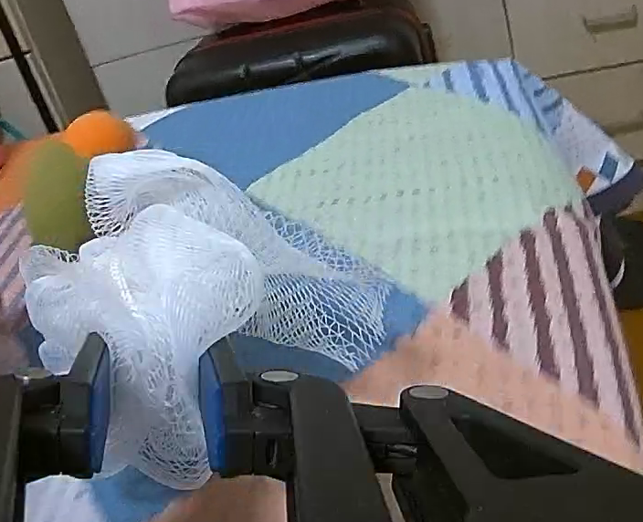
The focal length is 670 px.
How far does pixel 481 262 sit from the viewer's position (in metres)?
0.230

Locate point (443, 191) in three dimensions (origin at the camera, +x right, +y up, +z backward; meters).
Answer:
(0.050, 0.027, -0.271)

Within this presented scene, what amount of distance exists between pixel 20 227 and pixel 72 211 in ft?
0.230

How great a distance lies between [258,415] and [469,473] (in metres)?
0.039

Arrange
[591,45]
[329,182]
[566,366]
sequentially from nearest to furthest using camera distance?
1. [566,366]
2. [329,182]
3. [591,45]

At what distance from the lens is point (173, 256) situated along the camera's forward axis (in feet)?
0.466

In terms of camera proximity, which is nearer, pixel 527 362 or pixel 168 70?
pixel 527 362

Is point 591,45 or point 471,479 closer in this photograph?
point 471,479

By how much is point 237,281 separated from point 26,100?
4.314 ft

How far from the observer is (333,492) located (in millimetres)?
70

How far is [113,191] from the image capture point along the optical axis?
15.6 cm

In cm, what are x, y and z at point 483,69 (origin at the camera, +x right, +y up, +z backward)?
(9.2, 10.1, -35.8)

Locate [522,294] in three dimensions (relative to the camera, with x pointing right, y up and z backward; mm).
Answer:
(65, -11, -213)

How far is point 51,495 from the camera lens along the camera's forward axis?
182 mm

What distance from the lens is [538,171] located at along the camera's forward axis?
27.0cm

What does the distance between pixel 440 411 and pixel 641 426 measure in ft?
0.350

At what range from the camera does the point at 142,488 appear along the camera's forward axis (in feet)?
0.591

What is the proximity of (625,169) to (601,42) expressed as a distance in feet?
2.254

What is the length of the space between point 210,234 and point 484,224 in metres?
0.132

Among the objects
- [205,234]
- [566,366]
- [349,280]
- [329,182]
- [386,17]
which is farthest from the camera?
[386,17]

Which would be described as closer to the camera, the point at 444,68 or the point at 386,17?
the point at 444,68

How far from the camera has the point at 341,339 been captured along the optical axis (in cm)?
20.7

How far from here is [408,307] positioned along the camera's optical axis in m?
0.220
